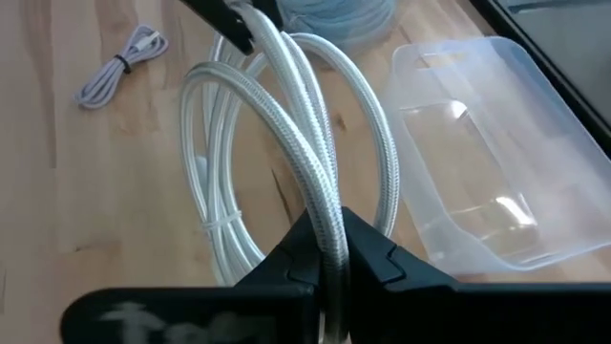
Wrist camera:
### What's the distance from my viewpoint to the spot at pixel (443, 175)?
Approx. 309 mm

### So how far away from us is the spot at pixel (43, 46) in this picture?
Approx. 316 mm

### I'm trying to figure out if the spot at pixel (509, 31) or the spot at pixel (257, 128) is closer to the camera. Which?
The spot at pixel (257, 128)

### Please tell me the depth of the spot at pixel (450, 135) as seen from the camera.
Approx. 334 mm

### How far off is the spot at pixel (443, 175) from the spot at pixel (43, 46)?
Approx. 429 mm

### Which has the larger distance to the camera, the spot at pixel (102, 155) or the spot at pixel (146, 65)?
The spot at pixel (146, 65)

